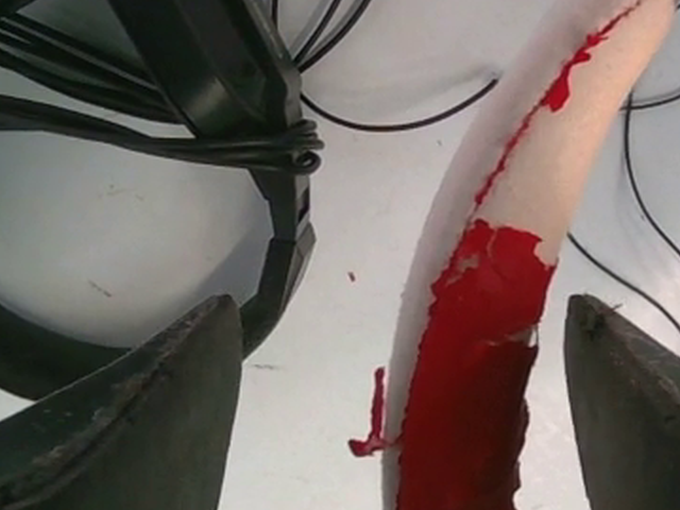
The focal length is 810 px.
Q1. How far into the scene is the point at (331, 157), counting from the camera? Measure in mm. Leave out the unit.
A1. 307

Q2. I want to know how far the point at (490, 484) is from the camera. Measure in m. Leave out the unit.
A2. 0.123

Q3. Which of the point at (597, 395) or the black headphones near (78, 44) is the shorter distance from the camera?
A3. point at (597, 395)

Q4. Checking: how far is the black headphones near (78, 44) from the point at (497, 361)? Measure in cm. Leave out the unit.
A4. 23.6

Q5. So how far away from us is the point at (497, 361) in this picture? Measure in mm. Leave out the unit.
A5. 115

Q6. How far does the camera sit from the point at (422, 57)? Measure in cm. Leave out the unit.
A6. 29.5

